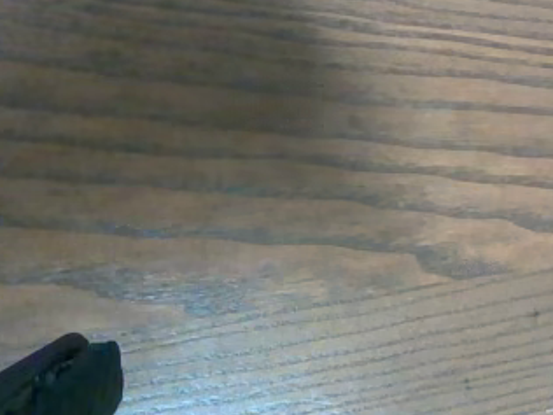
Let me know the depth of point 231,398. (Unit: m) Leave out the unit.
0.175

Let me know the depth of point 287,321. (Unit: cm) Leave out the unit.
18.2

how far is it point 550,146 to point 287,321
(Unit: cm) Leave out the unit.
12.6

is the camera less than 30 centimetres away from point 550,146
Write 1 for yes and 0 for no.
1

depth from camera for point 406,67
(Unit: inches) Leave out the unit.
7.9

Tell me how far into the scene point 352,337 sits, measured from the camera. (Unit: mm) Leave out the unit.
187

